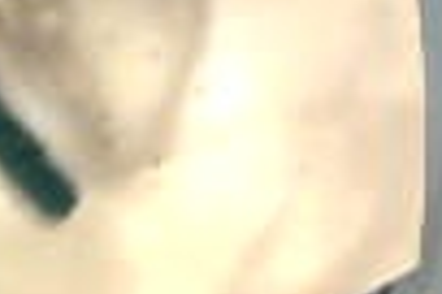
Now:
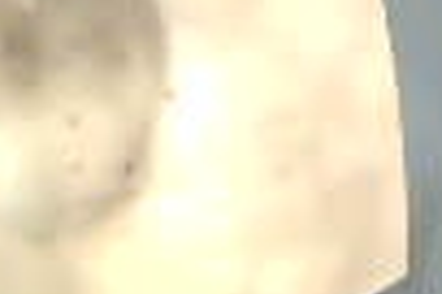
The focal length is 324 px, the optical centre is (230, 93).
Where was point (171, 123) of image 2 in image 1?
[198, 92]
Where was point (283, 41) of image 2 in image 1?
[314, 13]
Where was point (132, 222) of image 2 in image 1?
[156, 189]
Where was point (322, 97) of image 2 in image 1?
[351, 72]
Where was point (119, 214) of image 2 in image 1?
[143, 181]
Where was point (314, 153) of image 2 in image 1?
[339, 128]
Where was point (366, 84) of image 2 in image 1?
[395, 60]
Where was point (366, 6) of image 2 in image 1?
out of view
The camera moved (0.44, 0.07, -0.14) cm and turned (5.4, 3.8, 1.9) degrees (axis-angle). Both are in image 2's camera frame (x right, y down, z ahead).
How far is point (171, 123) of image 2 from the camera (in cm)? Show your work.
Match in image 1: (198, 92)
Lens distortion: small
Corrected for the turn = (198, 92) rotated by (-5.4, -3.8, -1.9) degrees = (176, 124)
Shift in x = 176 − 171 = 5 px, too small to triangulate
Depth by eye ≈ 23.9 cm
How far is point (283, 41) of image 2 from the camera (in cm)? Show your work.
Match in image 1: (314, 13)
Lens distortion: small
Corrected for the turn = (314, 13) rotated by (-5.4, -3.8, -1.9) degrees = (288, 43)
Shift in x = 288 − 283 = 5 px, too small to triangulate
Depth by eye ≈ 26.0 cm
